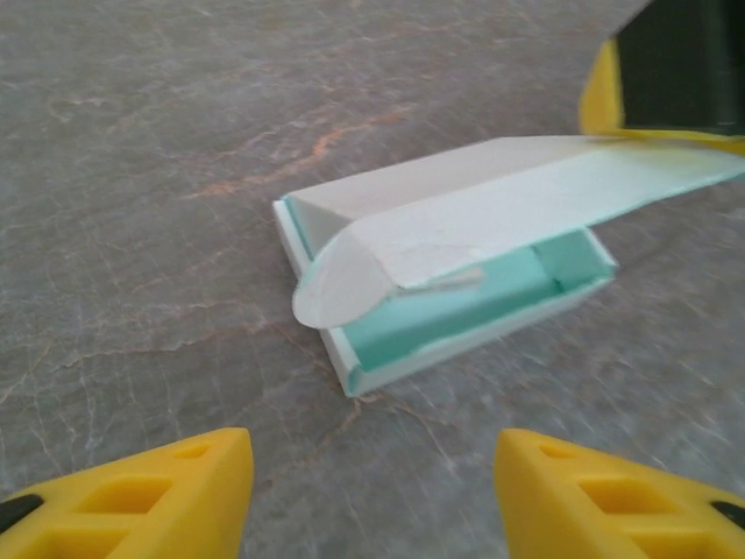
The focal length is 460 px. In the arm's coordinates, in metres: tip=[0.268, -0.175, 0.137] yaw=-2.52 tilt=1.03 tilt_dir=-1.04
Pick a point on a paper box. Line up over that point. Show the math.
Paper box: pixel (495, 291)
Where the gripper would land: (334, 517)
Gap right in the picture: about 0.091 m
Gap up in the picture: about 0.120 m
Picture right, in the arm's axes = (cos(yaw), sin(yaw)) = (cos(-2.52), sin(-2.52)) = (-0.813, -0.582)
Picture up, in the arm's axes = (-sin(yaw), cos(yaw)) = (0.582, -0.813)
Move = gap right * picture right + gap up * picture up = 0.091 * (-0.813, -0.582) + 0.120 * (0.582, -0.813) = (-0.004, -0.151) m
New position = tip + move = (0.268, -0.175) + (-0.004, -0.151) = (0.264, -0.326) m
Length of the move = sqrt((-0.004)^2 + (-0.151)^2) = 0.151 m
Lined up before moving (within 0.02 m)? 0.151 >= 0.02, so no
